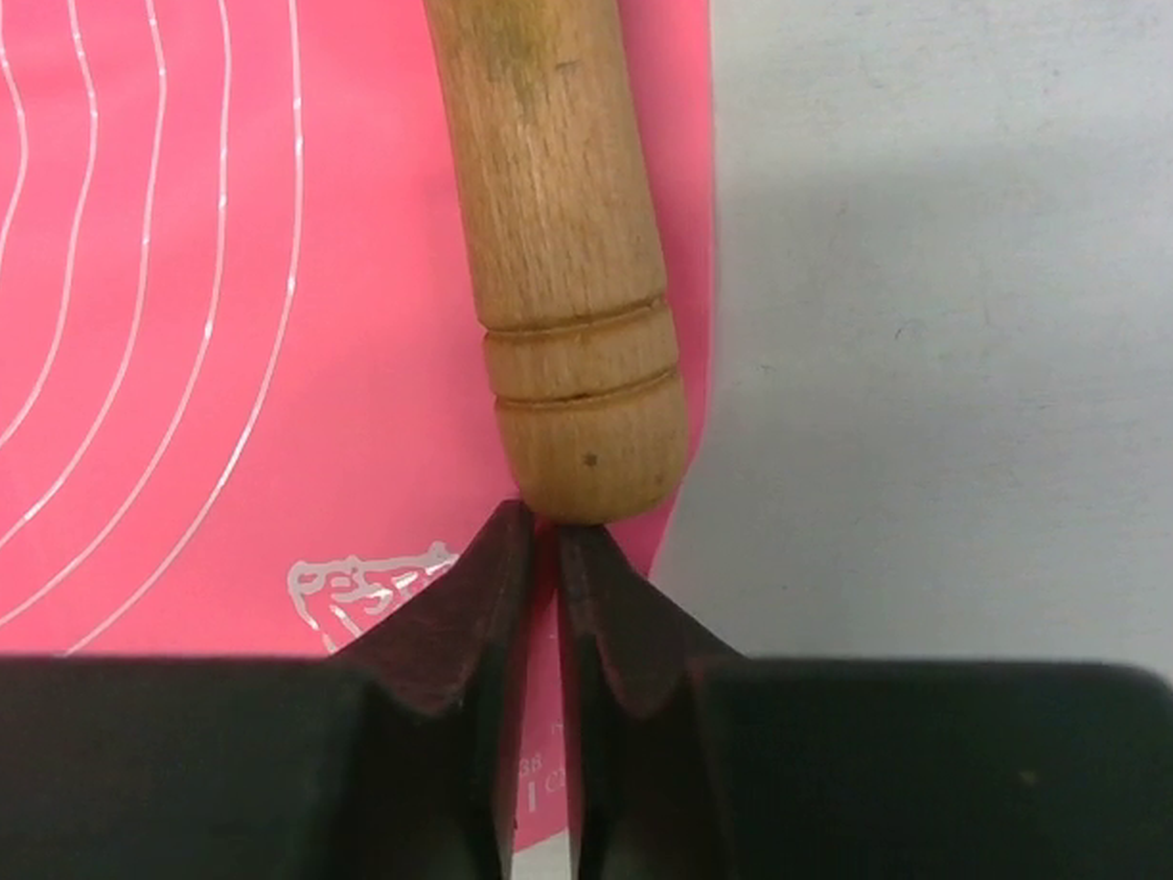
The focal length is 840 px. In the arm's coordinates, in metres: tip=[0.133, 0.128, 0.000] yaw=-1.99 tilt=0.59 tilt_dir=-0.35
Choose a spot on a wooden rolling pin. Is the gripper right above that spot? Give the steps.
Wooden rolling pin: at (568, 271)
Going straight down, the gripper lands at: (542, 520)
Error right in the image ≈ 0.005 m
Error up in the image ≈ 0.046 m
Image right, in the arm's axes = (cos(yaw), sin(yaw)) = (cos(-1.99), sin(-1.99)) = (-0.407, -0.913)
Image up, in the arm's axes = (-sin(yaw), cos(yaw)) = (0.913, -0.407)
Move = error right × image right + error up × image up = 0.005 × (-0.407, -0.913) + 0.046 × (0.913, -0.407) = (0.040, -0.023) m
New position = tip + move = (0.133, 0.128) + (0.040, -0.023) = (0.173, 0.105) m
Length of the move = √(0.040² + (-0.023)²) = 0.046 m
Lined up (within 0.02 m)? 0.046 ≥ 0.02, so no
